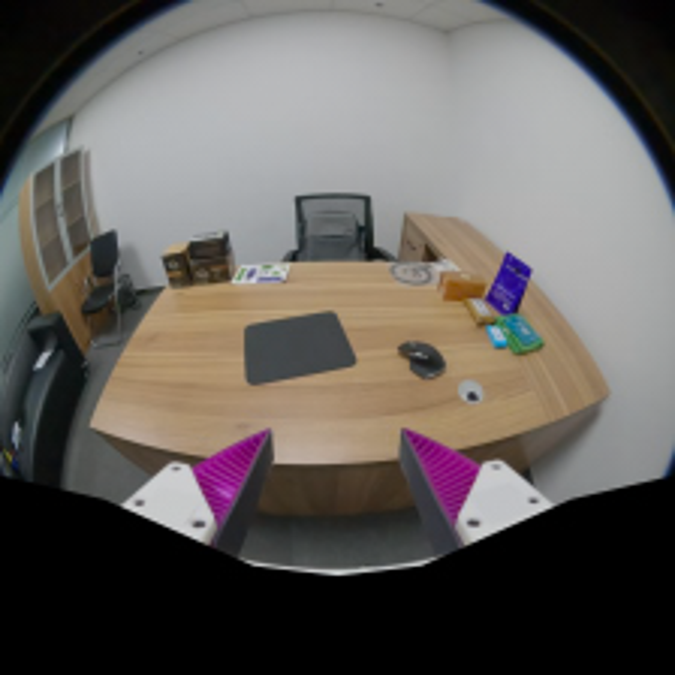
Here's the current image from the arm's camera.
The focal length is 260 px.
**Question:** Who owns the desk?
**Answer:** Can't tell from the photo.

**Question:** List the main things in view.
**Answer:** Desk, chairs, mouse, mouse mat, boxes, cabinets, gripper fingers

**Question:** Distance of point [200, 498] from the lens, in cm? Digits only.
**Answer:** 7.4

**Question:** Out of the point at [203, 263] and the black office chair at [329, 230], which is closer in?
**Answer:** point at [203, 263]

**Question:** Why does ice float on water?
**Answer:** Ice is less dense than liquid water.

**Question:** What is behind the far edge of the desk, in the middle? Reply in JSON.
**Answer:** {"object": "office chair"}

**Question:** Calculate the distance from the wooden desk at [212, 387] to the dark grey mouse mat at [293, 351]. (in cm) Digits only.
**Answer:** 21.4

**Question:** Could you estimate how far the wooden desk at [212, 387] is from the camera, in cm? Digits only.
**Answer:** 54.3

